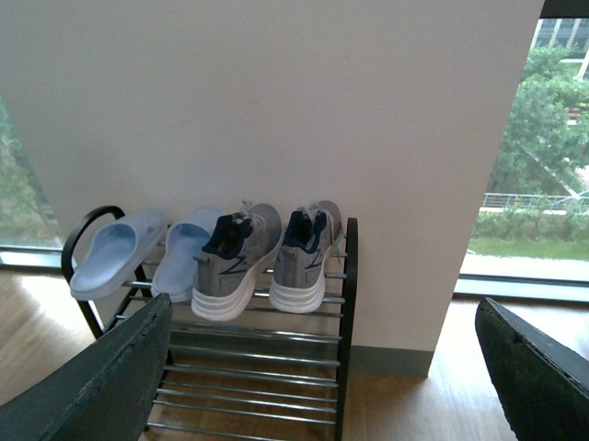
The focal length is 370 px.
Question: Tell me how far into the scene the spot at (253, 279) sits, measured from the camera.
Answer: 22.5 inches

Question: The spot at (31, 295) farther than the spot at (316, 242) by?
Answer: 25.3 inches

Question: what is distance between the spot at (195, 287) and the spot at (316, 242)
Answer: 7.3 inches

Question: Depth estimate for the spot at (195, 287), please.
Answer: 20.8 inches

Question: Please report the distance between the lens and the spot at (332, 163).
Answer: 24.9 inches

